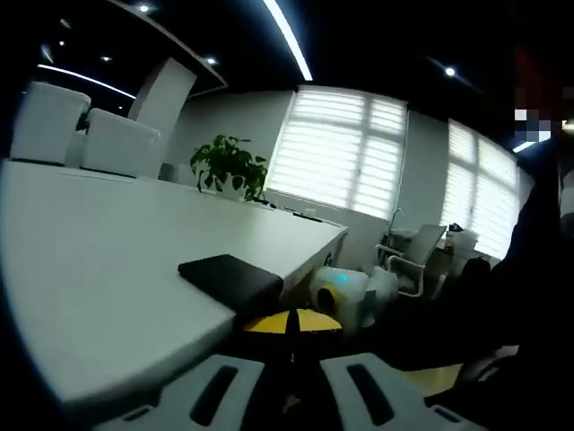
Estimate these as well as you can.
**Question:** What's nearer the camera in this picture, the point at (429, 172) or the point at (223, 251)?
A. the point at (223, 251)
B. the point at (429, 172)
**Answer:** A

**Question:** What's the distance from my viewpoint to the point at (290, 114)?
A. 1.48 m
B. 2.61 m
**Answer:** B

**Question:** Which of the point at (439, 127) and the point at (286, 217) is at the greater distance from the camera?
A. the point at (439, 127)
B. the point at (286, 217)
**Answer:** A

